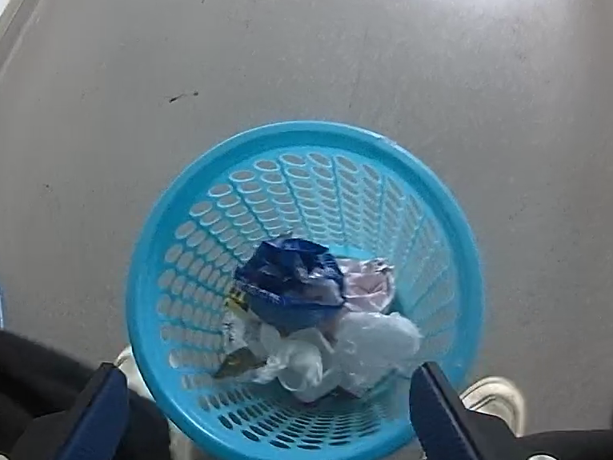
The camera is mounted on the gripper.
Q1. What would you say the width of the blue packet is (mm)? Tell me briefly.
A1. Around 97mm across.

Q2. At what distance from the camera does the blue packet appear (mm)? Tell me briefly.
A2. About 467mm.

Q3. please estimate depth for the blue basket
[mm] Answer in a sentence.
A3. The blue basket sits about 432mm away.

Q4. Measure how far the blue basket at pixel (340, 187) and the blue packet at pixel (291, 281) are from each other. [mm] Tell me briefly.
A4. Best guess: 101mm.

